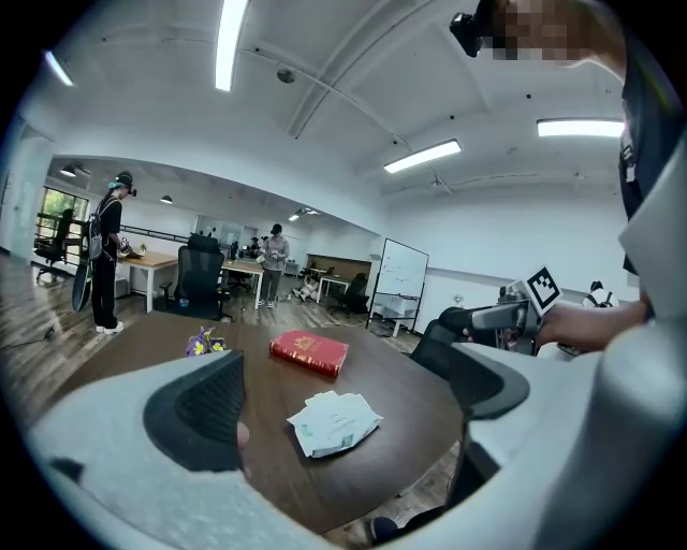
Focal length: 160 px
Question: Pixel [405, 366] and pixel [352, 316]: how much farther off is the second one?
A: 3.1 meters B: 5.9 meters
Answer: A

Question: Pixel [279, 365] and pixel [274, 236]: how much farther off is the second one?
A: 1.3 meters B: 2.4 meters
Answer: B

Question: Pixel [466, 203] and pixel [384, 188]: how much farther off is the second one?
A: 1.3 meters B: 1.9 meters C: 0.9 meters
Answer: A

Question: Please tell me the depth of pixel [435, 246] as seen from the camera.
A: 3.1 meters B: 1.0 meters C: 5.3 meters D: 1.8 meters
Answer: A

Question: How far is it from pixel [384, 188] over to pixel [435, 246]?
A: 2.0 meters B: 4.0 meters C: 5.7 meters D: 2.8 meters
Answer: A

Question: How far is it from pixel [405, 366] over to pixel [279, 365]?
A: 0.2 meters B: 0.5 meters C: 0.3 meters D: 0.1 meters
Answer: B

